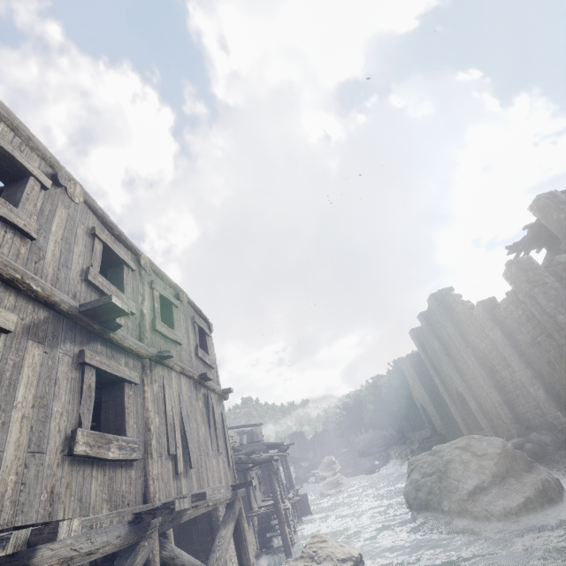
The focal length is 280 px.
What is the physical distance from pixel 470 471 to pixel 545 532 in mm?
3211

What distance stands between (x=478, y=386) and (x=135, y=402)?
28701mm

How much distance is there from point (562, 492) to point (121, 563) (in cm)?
1686

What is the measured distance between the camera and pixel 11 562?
96.3 inches

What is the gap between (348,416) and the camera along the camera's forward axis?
7162cm

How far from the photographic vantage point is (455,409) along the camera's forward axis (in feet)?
97.7

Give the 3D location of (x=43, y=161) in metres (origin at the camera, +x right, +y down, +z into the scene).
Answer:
(-4.19, -2.13, 4.96)

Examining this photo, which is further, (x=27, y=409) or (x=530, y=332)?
(x=530, y=332)

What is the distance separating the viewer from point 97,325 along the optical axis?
4.62 meters

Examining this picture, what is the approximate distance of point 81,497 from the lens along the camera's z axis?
3.42 metres

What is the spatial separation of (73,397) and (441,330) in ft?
100

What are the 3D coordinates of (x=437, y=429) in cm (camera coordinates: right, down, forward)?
(1982, 1880, 3634)

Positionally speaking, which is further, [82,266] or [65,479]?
[82,266]

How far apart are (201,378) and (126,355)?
3.14 m

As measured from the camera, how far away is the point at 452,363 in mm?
27359

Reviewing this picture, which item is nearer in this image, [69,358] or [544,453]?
[69,358]

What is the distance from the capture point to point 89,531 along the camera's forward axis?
3.29 m

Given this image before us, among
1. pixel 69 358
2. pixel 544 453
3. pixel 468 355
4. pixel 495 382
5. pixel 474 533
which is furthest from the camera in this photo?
pixel 468 355

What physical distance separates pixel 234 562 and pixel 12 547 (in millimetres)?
14572

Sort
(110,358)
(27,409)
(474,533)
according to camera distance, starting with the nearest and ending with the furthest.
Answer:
(27,409), (110,358), (474,533)

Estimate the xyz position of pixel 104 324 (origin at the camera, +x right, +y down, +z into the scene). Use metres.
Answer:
(-2.93, 0.68, 4.65)

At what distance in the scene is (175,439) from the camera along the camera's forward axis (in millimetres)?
5727

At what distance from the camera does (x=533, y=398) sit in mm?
18828
